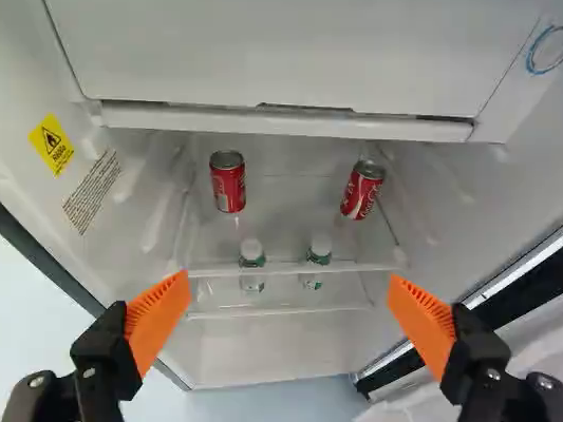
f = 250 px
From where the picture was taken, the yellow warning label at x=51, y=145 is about 174 mm away.
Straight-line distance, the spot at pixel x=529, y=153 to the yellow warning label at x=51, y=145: 394 mm.
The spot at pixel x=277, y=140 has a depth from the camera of 517 mm.
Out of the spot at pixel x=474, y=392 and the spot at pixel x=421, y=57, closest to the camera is the spot at pixel x=474, y=392.
